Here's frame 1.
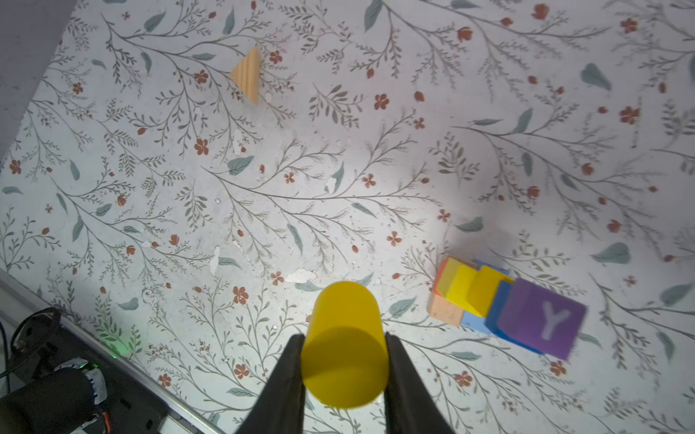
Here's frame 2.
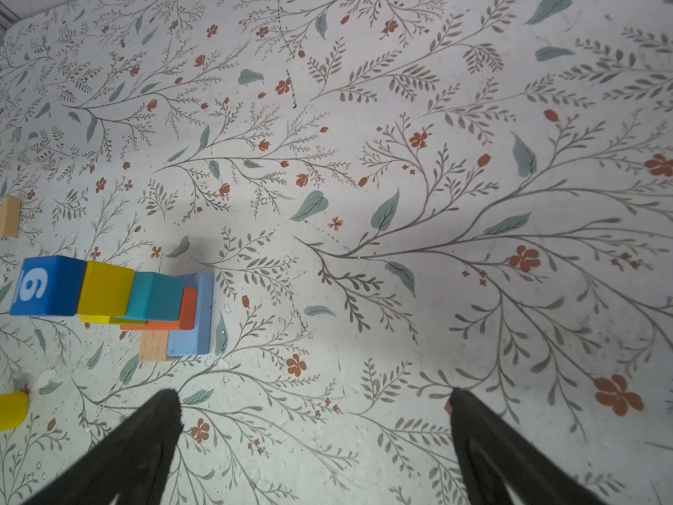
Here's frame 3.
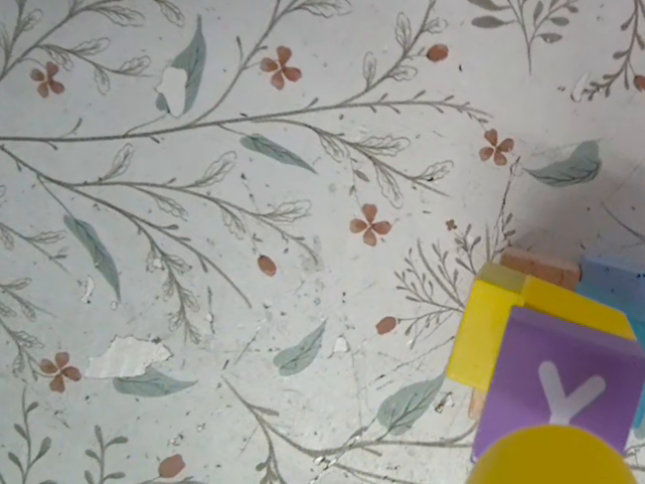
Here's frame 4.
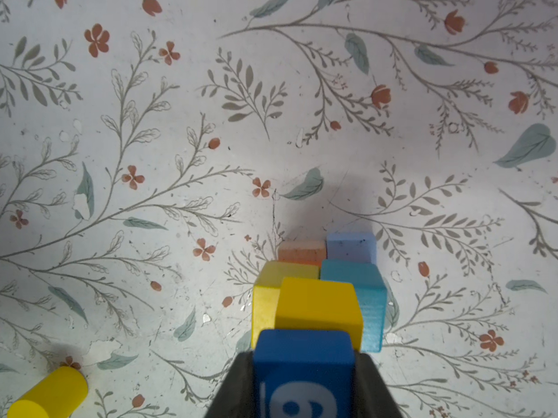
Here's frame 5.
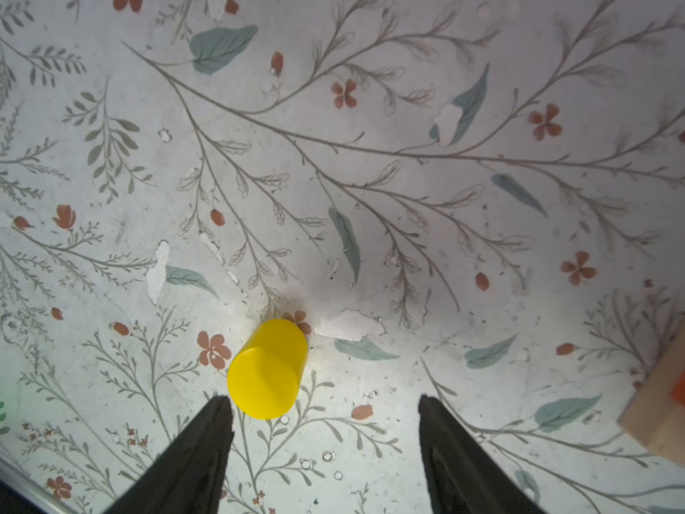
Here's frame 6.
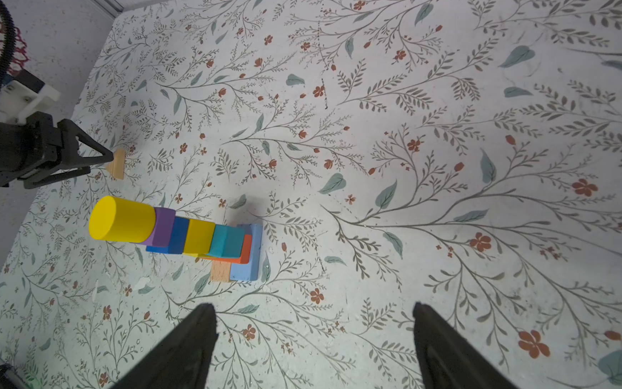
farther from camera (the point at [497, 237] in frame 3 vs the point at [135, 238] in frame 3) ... the point at [135, 238] in frame 3
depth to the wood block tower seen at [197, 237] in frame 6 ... 9.1 inches
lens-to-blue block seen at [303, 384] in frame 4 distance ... 3.3 inches
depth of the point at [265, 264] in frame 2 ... 9.0 inches
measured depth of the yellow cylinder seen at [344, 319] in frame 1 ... 3.1 inches
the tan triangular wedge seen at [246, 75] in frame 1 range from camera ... 10.2 inches
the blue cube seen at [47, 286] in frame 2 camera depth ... 5.4 inches
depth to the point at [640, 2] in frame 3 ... 8.6 inches
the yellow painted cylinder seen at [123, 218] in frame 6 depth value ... 6.9 inches
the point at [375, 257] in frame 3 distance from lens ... 10.3 inches
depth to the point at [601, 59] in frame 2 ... 8.0 inches
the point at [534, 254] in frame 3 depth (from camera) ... 9.5 inches
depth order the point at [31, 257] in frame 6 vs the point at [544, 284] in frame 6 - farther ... the point at [31, 257] in frame 6
